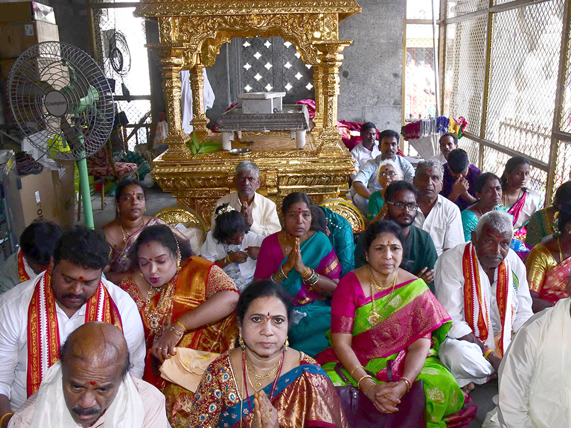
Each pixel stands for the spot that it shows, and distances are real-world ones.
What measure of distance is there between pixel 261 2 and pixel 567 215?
327cm

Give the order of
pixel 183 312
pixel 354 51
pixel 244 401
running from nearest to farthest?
1. pixel 244 401
2. pixel 183 312
3. pixel 354 51

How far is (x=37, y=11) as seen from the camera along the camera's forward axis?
22.2 feet

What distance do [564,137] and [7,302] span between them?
4.57 m

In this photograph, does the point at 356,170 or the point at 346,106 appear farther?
the point at 346,106

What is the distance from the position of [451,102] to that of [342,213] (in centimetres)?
521

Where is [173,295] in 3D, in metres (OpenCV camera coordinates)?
(-0.55, 0.40, 2.63)

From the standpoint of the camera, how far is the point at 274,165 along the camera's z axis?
16.6 ft

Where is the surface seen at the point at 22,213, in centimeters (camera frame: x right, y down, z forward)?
(-269, 0, 550)

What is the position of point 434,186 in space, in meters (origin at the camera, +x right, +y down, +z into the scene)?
(1.14, -0.21, 3.95)

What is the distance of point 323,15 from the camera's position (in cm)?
493

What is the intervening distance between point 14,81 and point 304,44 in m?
2.54

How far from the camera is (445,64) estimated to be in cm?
905

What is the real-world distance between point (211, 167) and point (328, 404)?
10.9 feet

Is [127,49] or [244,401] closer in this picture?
[244,401]

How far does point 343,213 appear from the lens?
15.2 feet

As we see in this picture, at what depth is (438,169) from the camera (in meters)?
3.95

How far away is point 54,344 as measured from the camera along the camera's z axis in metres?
2.21

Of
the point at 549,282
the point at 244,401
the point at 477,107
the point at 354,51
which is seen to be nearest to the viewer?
the point at 244,401

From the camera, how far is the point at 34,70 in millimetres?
4617

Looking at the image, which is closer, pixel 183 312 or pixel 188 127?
pixel 183 312

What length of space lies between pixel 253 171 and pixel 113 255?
4.32ft

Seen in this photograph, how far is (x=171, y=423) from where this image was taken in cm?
241
